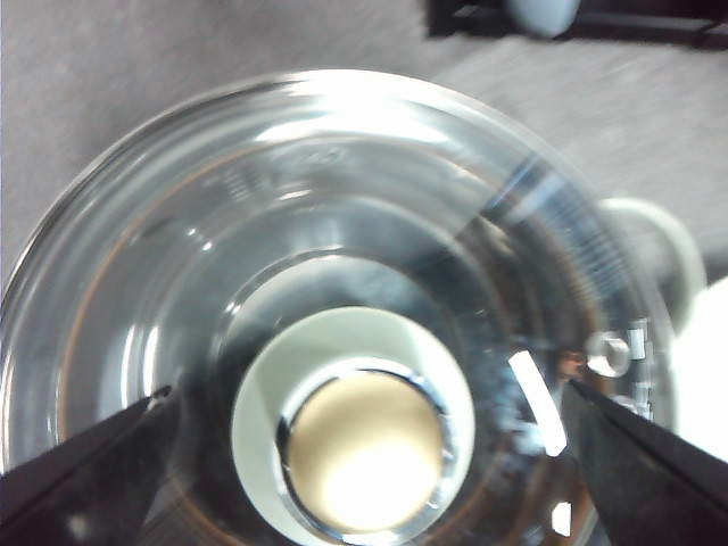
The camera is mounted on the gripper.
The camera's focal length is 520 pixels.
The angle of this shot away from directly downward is 7°.
